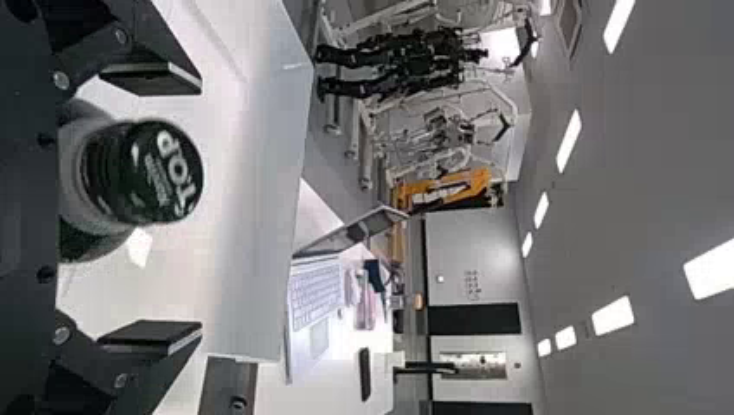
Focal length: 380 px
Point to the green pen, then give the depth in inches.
not found
